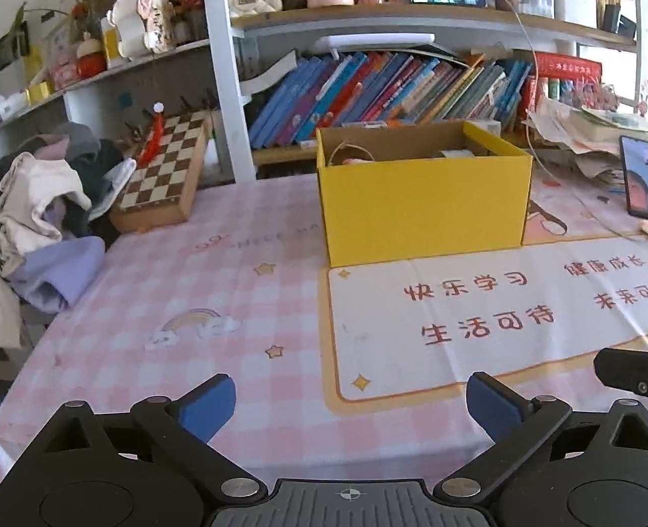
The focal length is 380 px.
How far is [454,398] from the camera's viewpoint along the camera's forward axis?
0.25 m

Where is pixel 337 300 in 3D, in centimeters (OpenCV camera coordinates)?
(1.4, 3.6, 37.1)

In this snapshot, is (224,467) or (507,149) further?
(507,149)

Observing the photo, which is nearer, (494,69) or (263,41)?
(494,69)

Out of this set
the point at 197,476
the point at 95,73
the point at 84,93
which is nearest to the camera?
the point at 197,476

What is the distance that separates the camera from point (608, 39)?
565mm

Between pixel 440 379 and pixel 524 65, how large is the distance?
0.77m

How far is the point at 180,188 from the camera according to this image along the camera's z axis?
0.58 metres

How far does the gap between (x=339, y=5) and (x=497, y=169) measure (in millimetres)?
448

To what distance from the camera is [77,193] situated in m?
0.50

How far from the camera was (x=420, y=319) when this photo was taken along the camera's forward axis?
0.33 m

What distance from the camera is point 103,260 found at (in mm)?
523

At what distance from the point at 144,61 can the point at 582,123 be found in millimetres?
887

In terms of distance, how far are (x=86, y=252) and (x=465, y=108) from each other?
2.513 ft

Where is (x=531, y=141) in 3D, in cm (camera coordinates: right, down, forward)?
(44.5, -27.4, 70.2)

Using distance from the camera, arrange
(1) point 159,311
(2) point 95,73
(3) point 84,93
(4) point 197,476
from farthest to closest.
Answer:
1. (3) point 84,93
2. (2) point 95,73
3. (1) point 159,311
4. (4) point 197,476

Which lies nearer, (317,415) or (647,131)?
(317,415)

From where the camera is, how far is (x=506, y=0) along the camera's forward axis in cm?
54.6

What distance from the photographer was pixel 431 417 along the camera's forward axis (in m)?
0.24

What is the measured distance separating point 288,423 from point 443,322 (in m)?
0.16

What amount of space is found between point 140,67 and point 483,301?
39.67 inches

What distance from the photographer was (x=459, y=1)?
56.0 cm

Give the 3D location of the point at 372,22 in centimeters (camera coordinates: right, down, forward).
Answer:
(9.2, -51.0, 67.4)
